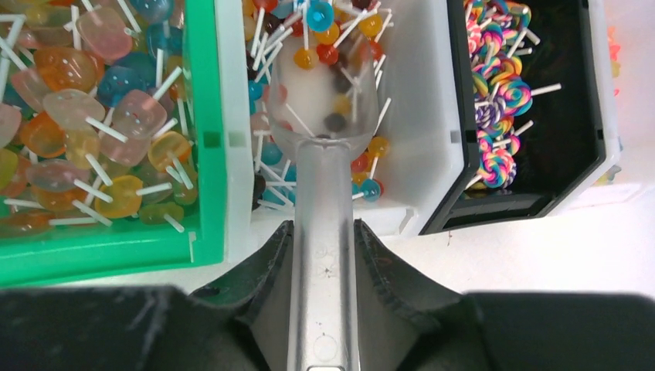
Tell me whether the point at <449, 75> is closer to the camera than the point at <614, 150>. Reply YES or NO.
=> YES.
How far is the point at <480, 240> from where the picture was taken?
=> 0.274 metres.
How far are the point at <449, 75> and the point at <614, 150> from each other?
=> 0.137 metres.
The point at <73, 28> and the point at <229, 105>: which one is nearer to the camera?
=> The point at <229, 105>.
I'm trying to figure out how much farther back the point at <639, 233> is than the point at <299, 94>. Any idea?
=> 0.150 metres.
